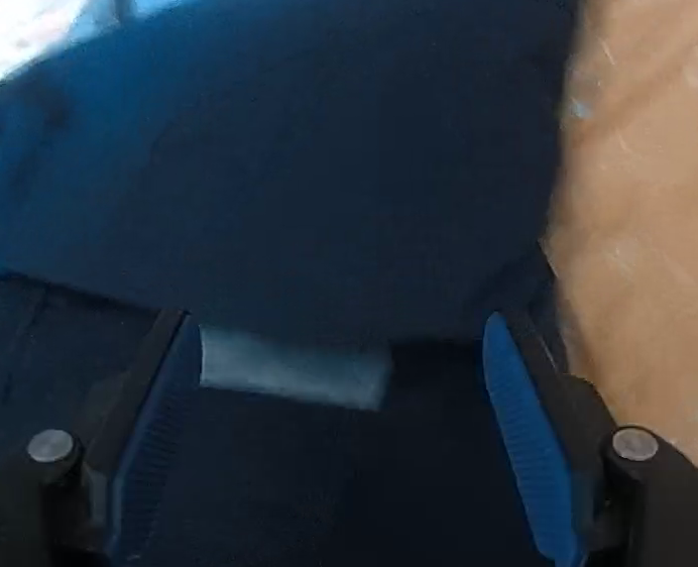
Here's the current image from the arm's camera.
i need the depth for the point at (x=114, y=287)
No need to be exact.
Judging by eye, the point at (x=114, y=287) is 239 millimeters from the camera.
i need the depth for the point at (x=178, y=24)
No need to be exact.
Judging by eye, the point at (x=178, y=24) is 314 millimeters from the camera.
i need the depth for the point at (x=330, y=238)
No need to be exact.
Judging by eye, the point at (x=330, y=238) is 206 millimeters from the camera.
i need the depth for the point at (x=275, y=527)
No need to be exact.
Judging by eye, the point at (x=275, y=527) is 174 millimeters from the camera.
